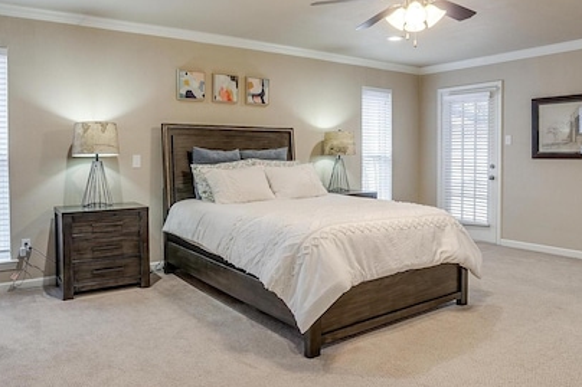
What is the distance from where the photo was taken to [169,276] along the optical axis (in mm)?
4472

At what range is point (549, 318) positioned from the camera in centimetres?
355

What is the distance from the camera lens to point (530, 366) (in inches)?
110

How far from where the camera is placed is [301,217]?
127 inches

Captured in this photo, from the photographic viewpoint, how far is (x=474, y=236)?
6.50 metres

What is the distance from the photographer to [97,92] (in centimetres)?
423

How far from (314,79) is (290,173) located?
66.5 inches

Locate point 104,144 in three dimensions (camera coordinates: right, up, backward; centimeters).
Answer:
(-160, 42, -388)

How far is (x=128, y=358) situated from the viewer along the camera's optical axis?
272cm

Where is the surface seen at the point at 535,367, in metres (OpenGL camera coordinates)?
(1.34, -0.96, -2.78)

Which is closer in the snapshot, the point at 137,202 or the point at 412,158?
the point at 137,202

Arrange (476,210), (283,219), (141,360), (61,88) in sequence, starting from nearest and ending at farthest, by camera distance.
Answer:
(141,360) → (283,219) → (61,88) → (476,210)

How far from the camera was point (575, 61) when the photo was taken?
17.7 ft

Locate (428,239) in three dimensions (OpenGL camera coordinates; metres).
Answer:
(0.96, -0.32, -3.42)

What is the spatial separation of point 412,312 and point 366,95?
3.70 m

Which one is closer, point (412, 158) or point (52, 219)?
point (52, 219)

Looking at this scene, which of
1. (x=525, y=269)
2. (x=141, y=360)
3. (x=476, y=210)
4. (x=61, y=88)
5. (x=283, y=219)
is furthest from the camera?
(x=476, y=210)

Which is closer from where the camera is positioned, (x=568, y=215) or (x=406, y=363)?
(x=406, y=363)

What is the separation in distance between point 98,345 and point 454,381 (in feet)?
6.76

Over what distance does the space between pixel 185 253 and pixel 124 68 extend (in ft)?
6.18

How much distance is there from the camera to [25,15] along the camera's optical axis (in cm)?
379

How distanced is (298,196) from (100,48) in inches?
92.9

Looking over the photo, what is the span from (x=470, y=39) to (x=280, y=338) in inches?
153
